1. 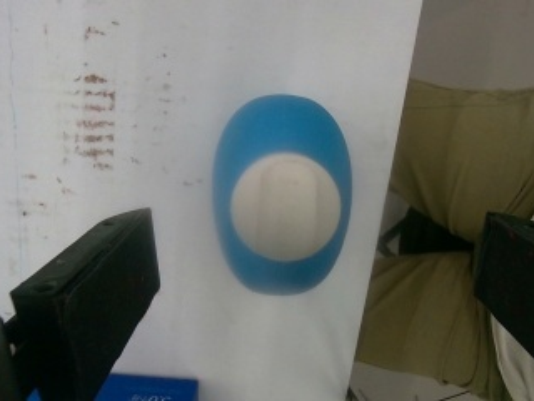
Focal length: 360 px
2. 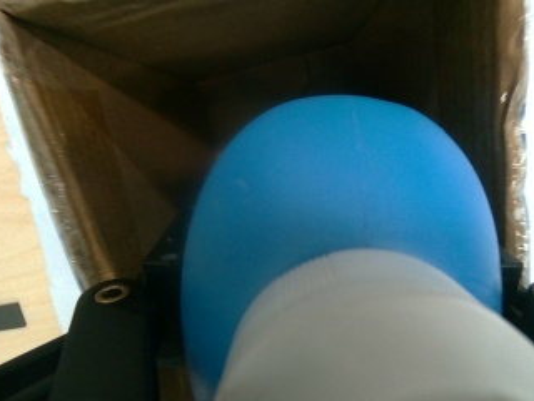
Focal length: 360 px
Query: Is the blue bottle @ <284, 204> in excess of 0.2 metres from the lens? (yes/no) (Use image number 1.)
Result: No
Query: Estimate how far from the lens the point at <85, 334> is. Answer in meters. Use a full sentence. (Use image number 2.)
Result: From the lens, the point at <85, 334> is about 0.070 metres away.
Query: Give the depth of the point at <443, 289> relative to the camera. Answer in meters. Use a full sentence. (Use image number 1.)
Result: The point at <443, 289> has a depth from the camera of 0.459 metres.
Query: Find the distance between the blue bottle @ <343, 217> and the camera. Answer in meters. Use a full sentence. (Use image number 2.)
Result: The blue bottle @ <343, 217> has a depth from the camera of 0.077 metres.
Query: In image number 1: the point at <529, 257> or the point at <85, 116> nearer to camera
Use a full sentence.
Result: Between the point at <529, 257> and the point at <85, 116>, the lens is nearest to the point at <529, 257>.
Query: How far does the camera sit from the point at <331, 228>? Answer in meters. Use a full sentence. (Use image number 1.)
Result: Along the camera's viewing axis, the point at <331, 228> is 0.112 metres out.
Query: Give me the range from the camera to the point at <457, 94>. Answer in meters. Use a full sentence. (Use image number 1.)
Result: The estimated depth of the point at <457, 94> from the camera is 0.424 metres.
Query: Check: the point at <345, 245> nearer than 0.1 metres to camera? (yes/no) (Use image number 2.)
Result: Yes
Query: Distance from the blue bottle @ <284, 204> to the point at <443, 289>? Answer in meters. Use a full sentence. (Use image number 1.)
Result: The estimated distance from the blue bottle @ <284, 204> to the point at <443, 289> is 0.432 metres.
